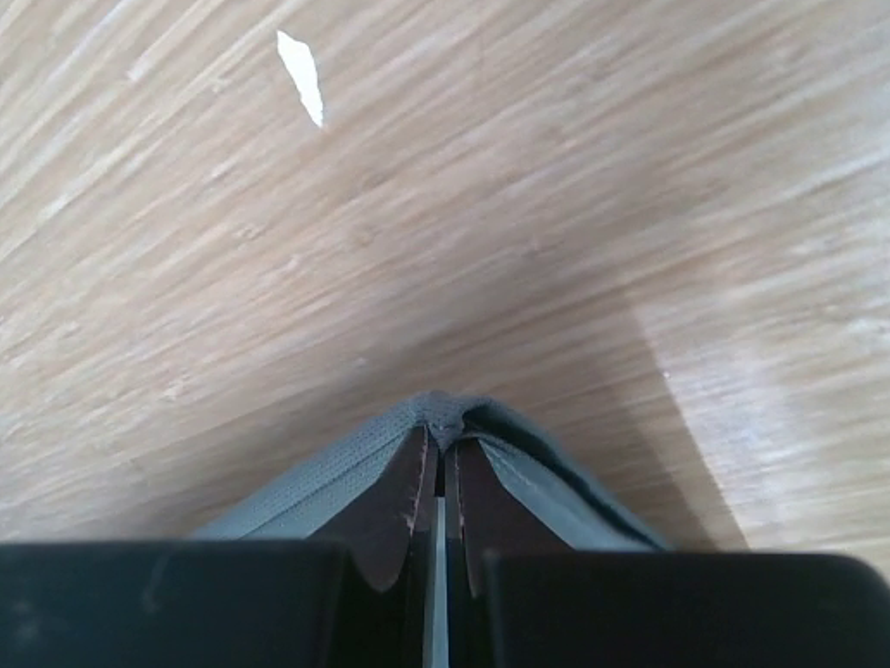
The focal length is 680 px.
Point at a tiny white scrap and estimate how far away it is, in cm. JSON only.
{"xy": [299, 76], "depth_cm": 20.9}
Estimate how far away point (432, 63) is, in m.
0.19
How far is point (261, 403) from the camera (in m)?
0.27
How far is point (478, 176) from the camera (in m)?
0.20
